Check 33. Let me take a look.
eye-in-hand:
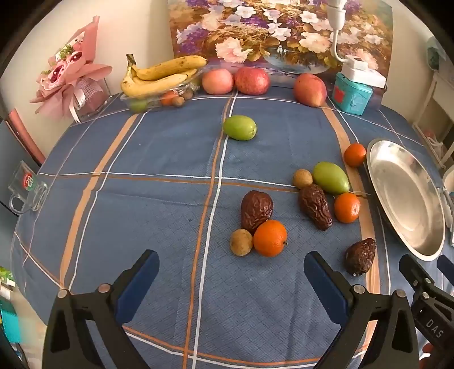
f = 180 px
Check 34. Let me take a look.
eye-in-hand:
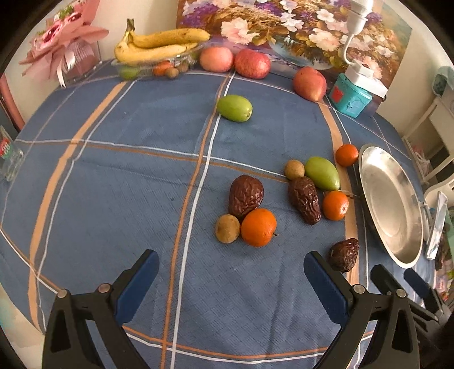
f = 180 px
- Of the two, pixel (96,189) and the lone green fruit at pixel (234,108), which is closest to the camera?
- Pixel (96,189) is closer to the camera.
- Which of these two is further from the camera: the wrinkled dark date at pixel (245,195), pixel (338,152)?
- Pixel (338,152) is further away.
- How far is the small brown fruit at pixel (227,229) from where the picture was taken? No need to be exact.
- That's 15 centimeters.
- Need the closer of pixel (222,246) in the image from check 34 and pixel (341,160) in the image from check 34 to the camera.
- It's pixel (222,246) in the image from check 34.
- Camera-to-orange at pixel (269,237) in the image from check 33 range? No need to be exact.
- About 15 centimeters.
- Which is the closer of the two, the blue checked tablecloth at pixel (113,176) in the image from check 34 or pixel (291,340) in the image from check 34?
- Closer: pixel (291,340) in the image from check 34
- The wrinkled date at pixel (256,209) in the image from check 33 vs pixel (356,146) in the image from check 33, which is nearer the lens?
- The wrinkled date at pixel (256,209) in the image from check 33 is nearer the lens.
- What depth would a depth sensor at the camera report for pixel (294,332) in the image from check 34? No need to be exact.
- Roughly 13 centimeters from the viewpoint.
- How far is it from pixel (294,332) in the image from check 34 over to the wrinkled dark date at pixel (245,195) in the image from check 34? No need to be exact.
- 15 centimeters or so.
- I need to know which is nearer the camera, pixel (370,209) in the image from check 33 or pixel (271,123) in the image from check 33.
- Pretty sure it's pixel (370,209) in the image from check 33.
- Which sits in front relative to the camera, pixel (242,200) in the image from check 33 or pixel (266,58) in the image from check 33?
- Pixel (242,200) in the image from check 33.
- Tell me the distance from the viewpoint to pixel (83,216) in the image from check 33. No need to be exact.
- Roughly 20 centimeters.
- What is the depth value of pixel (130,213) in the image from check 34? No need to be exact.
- Its depth is about 16 centimeters.
